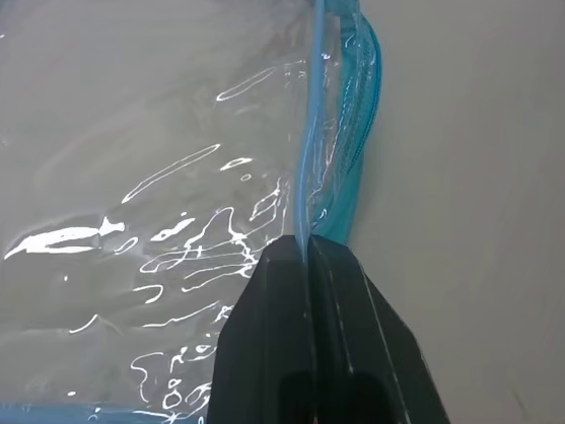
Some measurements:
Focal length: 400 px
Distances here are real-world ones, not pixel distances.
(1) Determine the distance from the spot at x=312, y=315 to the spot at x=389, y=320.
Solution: approximately 1.3 centimetres
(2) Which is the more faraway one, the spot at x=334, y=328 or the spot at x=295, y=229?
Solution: the spot at x=295, y=229
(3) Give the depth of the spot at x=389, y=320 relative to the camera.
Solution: approximately 6.6 centimetres
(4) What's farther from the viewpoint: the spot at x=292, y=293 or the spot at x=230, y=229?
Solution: the spot at x=230, y=229
